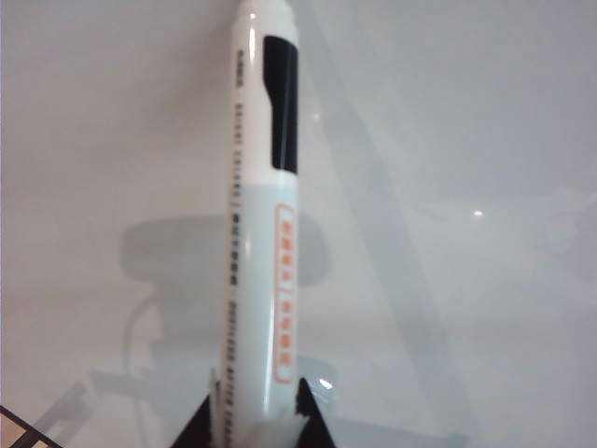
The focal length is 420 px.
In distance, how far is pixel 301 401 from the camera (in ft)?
0.29

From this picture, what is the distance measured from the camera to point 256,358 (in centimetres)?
8.5

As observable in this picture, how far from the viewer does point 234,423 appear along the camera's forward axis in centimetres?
8.0

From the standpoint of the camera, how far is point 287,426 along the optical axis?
82 mm
